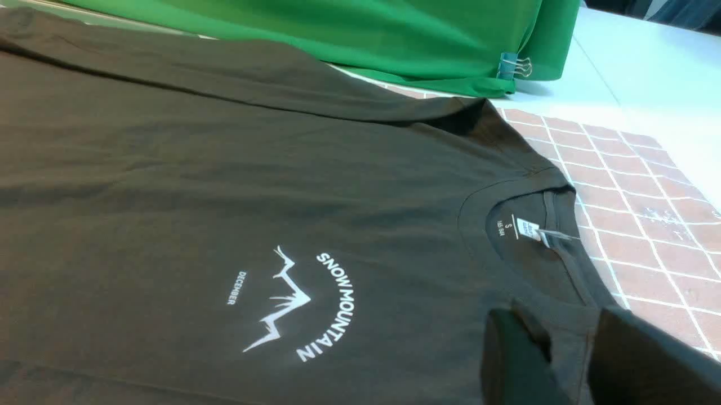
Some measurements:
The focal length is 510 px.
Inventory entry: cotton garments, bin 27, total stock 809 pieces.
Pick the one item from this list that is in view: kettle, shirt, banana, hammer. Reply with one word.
Shirt
Depth check: which is nearer the camera, the binder clip at pixel [515, 64] or the point at [183, 195]?
The point at [183, 195].
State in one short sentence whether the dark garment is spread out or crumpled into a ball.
The dark garment is spread out on the surface.
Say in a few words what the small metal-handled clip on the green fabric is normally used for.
Holding sheets or fabric together
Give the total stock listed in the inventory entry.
809 pieces
